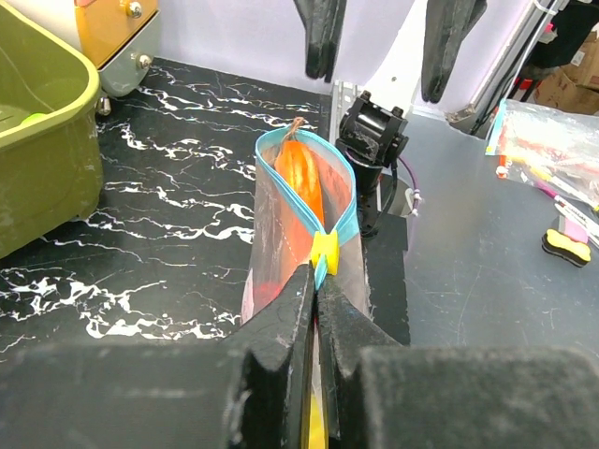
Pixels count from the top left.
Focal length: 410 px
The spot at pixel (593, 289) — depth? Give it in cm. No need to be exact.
around 59 cm

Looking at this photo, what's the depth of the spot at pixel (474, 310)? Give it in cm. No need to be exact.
around 52 cm

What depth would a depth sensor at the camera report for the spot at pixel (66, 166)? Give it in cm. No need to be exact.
around 41 cm

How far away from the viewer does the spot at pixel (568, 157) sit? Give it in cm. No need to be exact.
around 76 cm

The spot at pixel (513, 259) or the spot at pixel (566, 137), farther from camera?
the spot at pixel (566, 137)

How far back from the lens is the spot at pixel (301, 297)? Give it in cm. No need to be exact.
around 11 cm

